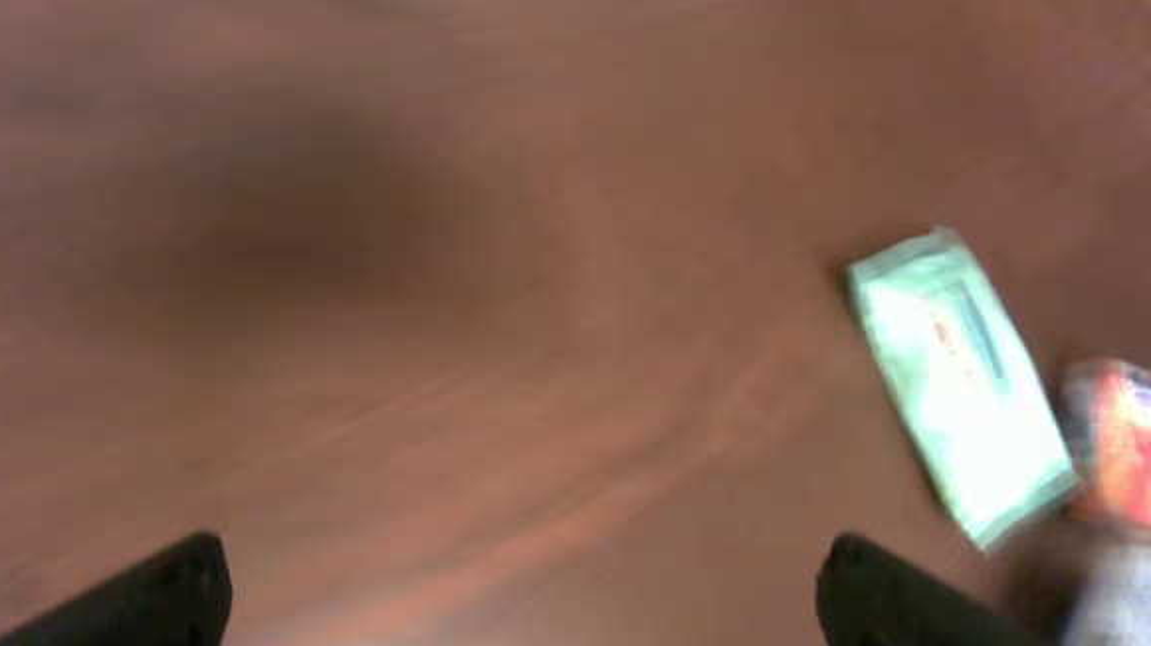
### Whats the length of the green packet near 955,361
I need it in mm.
That's around 144 millimeters.

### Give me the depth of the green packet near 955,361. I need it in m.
Somewhere near 0.294 meters.

